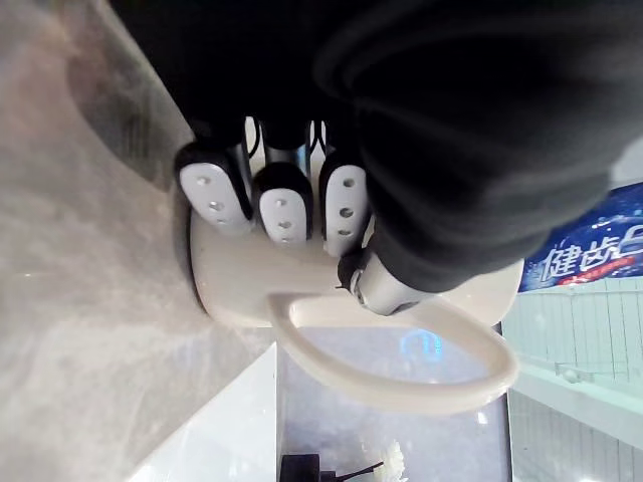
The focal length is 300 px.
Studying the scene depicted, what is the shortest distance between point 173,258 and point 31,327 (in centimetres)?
5.9

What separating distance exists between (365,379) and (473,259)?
64 mm

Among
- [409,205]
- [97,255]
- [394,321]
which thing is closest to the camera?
[409,205]

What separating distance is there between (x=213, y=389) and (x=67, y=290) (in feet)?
0.363

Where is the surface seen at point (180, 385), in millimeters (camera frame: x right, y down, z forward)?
(-69, 61, 142)

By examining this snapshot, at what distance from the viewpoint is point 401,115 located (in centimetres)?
5.9

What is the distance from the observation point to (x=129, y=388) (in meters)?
0.110

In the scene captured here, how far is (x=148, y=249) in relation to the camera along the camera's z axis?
4.54 inches

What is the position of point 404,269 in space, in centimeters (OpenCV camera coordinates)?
(2.1, 0.5, 8.6)

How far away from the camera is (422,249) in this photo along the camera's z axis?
0.248 ft

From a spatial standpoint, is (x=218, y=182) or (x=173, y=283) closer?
(x=218, y=182)

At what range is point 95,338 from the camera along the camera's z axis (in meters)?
0.093

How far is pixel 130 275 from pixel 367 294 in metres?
0.083

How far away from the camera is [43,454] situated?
0.079m

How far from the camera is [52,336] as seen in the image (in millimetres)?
80

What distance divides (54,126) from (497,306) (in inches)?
7.09

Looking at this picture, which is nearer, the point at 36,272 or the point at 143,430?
the point at 36,272

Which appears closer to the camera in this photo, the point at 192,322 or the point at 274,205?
the point at 274,205

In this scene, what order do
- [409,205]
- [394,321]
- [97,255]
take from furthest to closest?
[394,321] → [97,255] → [409,205]

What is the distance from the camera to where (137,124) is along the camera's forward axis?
10.9 centimetres

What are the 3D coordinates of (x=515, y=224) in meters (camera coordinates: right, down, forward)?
(0.040, -0.006, 0.065)

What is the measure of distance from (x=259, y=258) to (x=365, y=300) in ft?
0.192

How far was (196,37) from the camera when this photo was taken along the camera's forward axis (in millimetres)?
60
